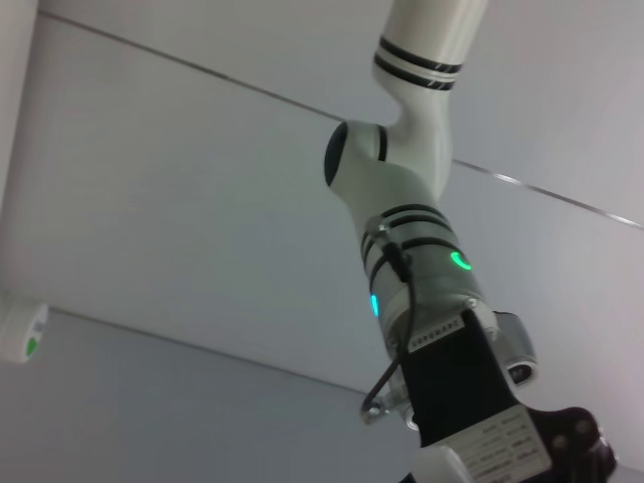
In camera coordinates, the surface at column 552, row 75 has a depth of 27.4 inches.
The actual distance between the surface at column 180, row 447 and the surface at column 229, row 351 is close to 8.6 inches.
Measured in 3D, the distance from the surface at column 529, row 59 to the surface at column 331, row 217 is 11.6 inches.
From the lens, the surface at column 54, row 93 is about 27.9 inches away.
In the real scene, the surface at column 54, row 93 and the surface at column 552, row 75 are separated by 22.4 inches, point to point.
